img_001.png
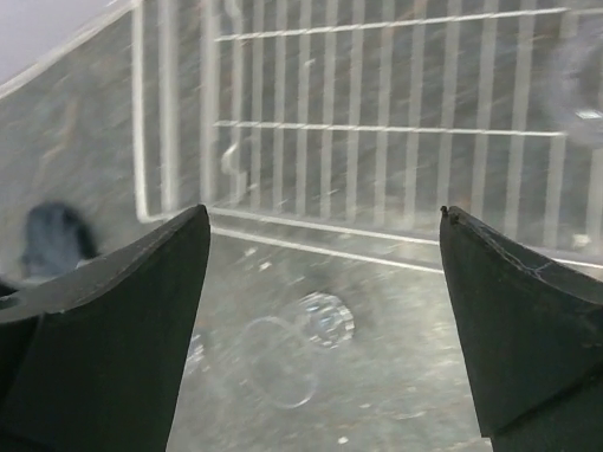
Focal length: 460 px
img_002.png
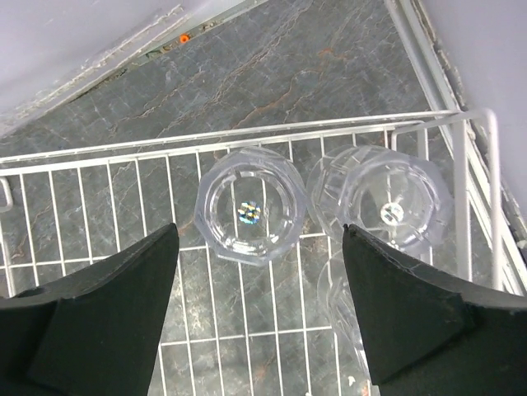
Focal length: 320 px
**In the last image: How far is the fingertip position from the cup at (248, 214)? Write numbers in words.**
four centimetres

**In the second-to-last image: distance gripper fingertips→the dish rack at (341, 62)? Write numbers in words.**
thirty-two centimetres

